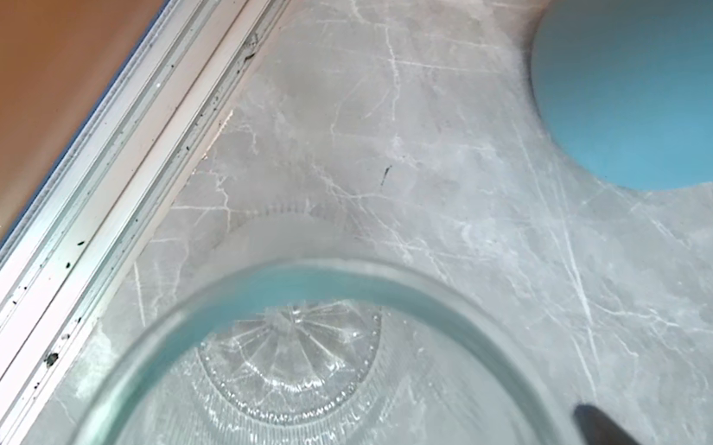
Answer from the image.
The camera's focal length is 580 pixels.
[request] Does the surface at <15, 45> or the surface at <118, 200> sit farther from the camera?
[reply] the surface at <118, 200>
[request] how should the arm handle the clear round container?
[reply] Grip it gently and move slowly, since it looks like glass and could crack or slip.
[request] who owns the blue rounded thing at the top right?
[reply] Can't tell from the photo.
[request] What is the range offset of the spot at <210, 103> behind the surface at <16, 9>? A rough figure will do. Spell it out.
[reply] three inches
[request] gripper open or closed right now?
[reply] Can't tell, as there's only a dark blurry tip at the bottom right and no clear pair of fingers in view.
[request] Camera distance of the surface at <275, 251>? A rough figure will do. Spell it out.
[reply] eleven inches
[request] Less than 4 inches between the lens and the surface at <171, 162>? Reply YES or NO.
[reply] NO
